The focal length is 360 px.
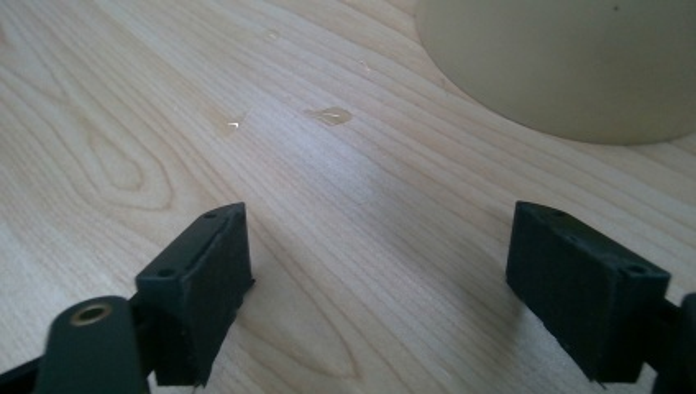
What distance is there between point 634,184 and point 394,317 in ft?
0.308

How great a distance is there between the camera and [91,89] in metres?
0.137

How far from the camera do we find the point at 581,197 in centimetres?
11.7

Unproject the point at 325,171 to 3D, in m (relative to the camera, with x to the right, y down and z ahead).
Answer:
(-0.007, -0.008, 0.121)

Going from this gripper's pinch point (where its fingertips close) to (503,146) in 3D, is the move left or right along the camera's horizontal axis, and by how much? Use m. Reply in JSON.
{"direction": "right", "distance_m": 0.046}

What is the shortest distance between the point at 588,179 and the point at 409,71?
76 mm

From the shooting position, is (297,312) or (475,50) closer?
(297,312)

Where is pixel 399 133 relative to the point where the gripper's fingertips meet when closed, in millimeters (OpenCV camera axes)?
(10, -29, 16)

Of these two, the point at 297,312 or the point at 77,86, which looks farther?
the point at 77,86

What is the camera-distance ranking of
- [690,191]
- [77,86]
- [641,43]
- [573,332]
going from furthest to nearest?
1. [77,86]
2. [690,191]
3. [641,43]
4. [573,332]

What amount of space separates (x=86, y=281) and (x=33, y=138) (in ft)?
0.205

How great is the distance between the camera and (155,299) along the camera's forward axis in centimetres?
5.8

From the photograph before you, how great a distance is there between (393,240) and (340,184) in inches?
1.00

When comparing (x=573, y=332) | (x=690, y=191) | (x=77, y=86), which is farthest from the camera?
(x=77, y=86)

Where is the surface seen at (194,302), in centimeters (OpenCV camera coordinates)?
(-2.6, 1.8, 6.1)

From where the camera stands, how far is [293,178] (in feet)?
0.391

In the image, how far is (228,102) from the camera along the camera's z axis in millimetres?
135

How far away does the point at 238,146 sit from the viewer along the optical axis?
0.410ft

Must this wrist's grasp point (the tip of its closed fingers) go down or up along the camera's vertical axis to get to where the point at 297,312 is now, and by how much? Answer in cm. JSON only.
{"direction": "down", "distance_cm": 2.6}

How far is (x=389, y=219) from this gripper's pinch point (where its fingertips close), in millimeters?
5

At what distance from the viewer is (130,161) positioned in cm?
12.2

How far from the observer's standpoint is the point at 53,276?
0.337ft

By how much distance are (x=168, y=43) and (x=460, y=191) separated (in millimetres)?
134

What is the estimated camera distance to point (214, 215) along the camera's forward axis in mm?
81

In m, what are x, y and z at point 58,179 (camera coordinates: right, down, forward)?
(-0.096, -0.006, 0.118)

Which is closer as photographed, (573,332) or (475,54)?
(573,332)

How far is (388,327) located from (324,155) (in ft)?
0.196
